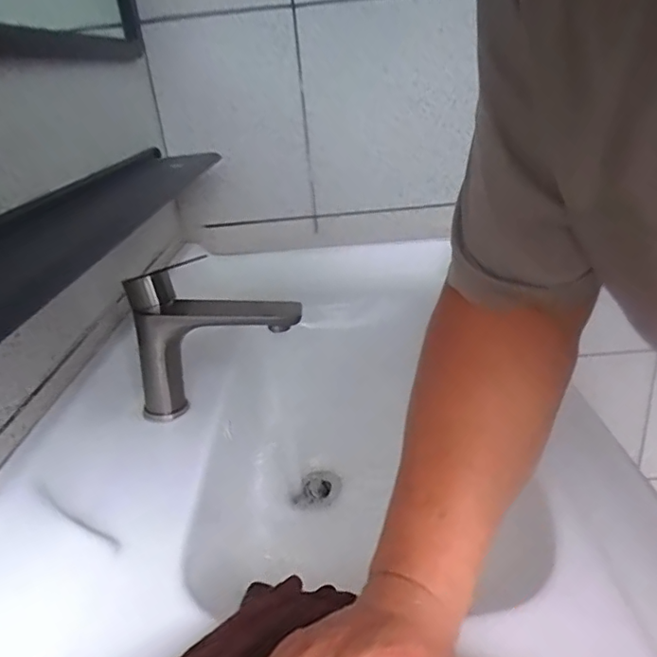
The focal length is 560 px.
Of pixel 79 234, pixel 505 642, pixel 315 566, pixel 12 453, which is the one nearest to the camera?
pixel 505 642

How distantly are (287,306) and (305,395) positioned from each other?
0.20m

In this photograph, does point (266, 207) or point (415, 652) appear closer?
point (415, 652)

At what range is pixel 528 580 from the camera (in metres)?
0.37

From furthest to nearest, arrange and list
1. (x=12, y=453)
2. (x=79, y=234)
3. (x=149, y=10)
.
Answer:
(x=149, y=10) > (x=79, y=234) > (x=12, y=453)

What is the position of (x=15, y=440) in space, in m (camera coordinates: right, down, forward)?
(-0.244, 0.087, 0.433)

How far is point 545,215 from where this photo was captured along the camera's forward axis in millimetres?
303

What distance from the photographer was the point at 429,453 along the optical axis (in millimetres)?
350

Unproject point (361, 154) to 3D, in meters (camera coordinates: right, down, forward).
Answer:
(0.051, -0.269, 0.863)

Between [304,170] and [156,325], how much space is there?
425mm

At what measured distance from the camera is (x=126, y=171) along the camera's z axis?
0.69 metres

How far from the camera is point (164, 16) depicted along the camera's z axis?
2.485 ft

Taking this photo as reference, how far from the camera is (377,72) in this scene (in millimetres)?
810

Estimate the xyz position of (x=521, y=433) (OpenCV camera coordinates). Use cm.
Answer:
(12.1, 6.6, 35.0)

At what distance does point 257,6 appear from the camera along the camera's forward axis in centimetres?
77.5

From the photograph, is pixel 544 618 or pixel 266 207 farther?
pixel 266 207

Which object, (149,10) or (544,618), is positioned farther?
(149,10)

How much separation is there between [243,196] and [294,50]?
22.8 cm

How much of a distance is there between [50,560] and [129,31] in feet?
2.11

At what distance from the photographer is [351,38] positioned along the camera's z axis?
0.79 meters

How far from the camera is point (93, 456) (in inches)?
19.22

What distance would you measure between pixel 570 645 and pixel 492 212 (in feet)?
0.88

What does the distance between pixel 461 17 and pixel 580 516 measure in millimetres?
692
